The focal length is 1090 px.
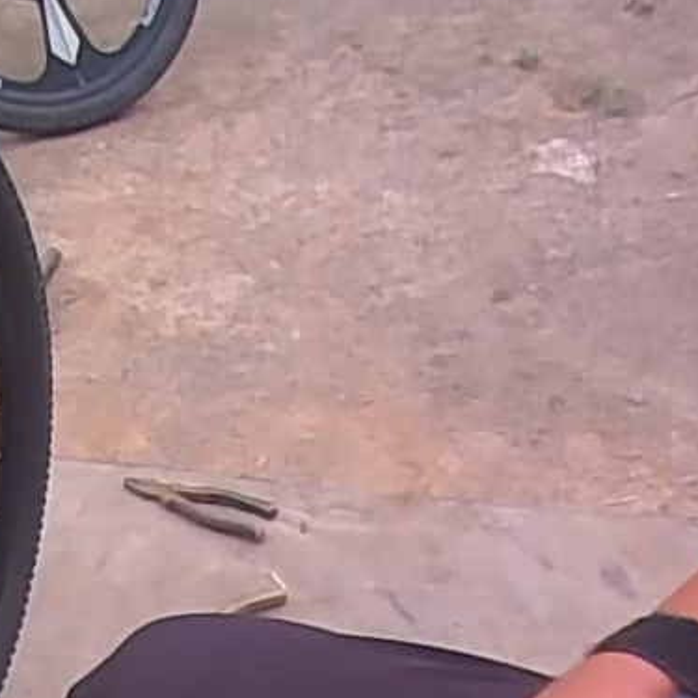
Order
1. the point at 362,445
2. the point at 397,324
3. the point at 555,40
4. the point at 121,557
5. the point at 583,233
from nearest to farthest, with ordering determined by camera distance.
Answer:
the point at 121,557 → the point at 362,445 → the point at 397,324 → the point at 583,233 → the point at 555,40

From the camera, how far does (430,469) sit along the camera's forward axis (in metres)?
1.15

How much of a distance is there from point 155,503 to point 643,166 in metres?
0.88

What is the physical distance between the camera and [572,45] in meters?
1.87

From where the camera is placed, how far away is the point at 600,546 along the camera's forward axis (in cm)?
107.9

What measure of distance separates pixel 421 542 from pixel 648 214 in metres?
0.65

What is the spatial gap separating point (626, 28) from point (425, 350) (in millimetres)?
852

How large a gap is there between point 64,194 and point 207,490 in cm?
59.9

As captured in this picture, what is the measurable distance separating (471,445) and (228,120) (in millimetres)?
722

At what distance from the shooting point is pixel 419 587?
103.4cm

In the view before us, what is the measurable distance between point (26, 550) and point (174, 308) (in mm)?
515

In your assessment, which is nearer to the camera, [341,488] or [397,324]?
[341,488]

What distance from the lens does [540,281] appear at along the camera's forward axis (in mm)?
1404

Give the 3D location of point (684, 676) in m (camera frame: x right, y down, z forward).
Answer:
(0.083, 0.082, 0.275)

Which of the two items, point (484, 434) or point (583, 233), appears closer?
point (484, 434)

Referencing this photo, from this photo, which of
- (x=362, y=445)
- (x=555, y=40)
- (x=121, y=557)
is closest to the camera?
(x=121, y=557)

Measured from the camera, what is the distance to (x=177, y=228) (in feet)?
4.79

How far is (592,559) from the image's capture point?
42.00 inches

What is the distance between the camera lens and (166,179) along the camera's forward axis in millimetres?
1547

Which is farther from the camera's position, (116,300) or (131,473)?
(116,300)

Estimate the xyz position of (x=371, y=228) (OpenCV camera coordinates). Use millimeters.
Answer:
(26, -153, 1466)

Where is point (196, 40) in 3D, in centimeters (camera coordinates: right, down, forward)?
(-23.9, -47.0, 174.5)

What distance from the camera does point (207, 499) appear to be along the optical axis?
3.600ft
